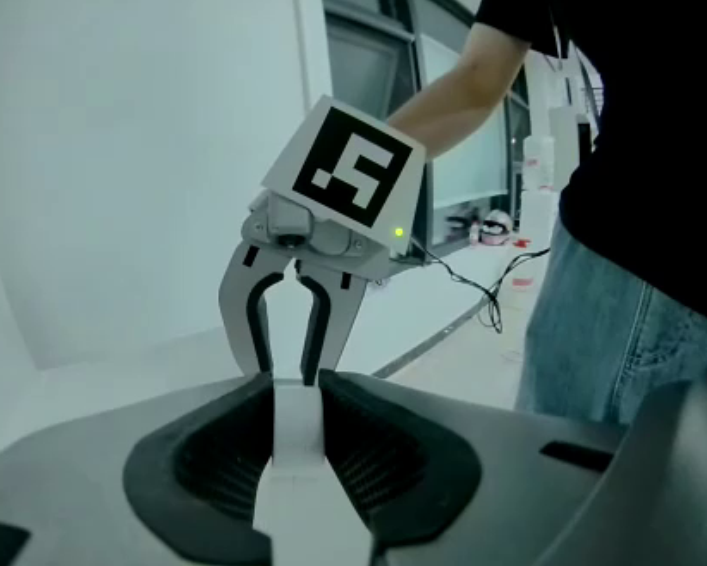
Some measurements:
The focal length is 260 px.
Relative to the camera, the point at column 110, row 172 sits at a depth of sixteen inches.
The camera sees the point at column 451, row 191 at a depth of seventy-four inches.
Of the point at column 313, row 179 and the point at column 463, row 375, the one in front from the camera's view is the point at column 313, row 179.
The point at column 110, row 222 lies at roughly seventeen inches from the camera.
